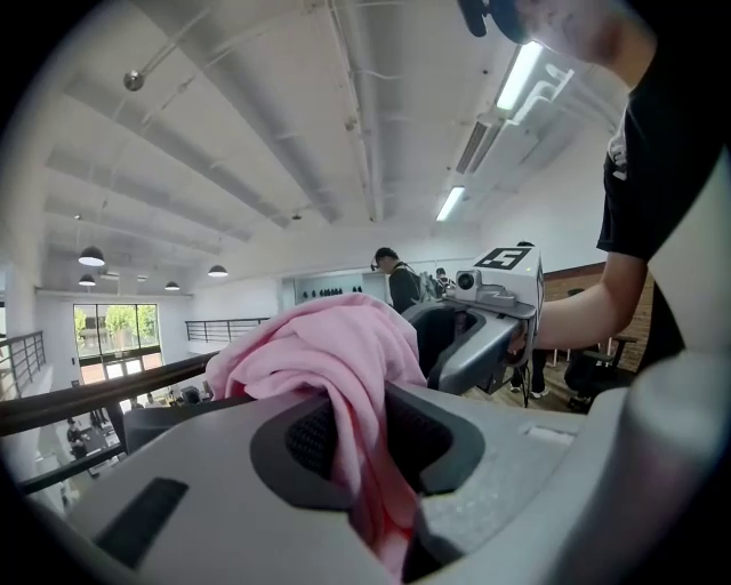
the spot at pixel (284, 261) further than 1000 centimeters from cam No.
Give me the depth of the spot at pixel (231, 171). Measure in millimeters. 2244 millimeters.
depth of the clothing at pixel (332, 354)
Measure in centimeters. 9.9 centimeters.
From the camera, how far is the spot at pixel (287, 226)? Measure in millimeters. 4612 millimeters.
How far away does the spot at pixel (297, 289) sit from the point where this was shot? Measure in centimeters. 552.5 centimeters.
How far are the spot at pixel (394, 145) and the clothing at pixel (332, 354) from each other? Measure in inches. 122.2 inches.
